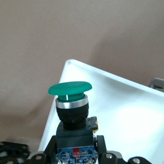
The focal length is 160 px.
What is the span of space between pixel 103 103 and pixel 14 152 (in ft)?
0.693

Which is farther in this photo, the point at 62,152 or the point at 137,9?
the point at 137,9

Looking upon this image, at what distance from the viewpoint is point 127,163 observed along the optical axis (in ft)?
0.361

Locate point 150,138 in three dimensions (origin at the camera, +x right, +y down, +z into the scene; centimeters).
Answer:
(10.8, 8.9, 23.8)

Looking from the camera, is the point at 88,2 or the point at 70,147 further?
the point at 88,2

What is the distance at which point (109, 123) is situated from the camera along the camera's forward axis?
261mm

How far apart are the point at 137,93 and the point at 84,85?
0.141m

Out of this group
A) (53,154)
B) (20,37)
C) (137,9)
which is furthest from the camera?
(20,37)

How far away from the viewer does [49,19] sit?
0.940 feet

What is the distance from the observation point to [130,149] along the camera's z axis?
0.828ft

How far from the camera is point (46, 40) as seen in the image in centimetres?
29.4

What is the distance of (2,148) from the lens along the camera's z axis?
1.050 feet

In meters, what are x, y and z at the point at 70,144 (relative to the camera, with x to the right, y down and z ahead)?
(-0.010, 0.054, 0.134)

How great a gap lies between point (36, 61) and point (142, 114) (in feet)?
0.702

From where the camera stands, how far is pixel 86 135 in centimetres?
13.3

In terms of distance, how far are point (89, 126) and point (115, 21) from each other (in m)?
0.212

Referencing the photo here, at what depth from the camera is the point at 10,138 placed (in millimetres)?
333
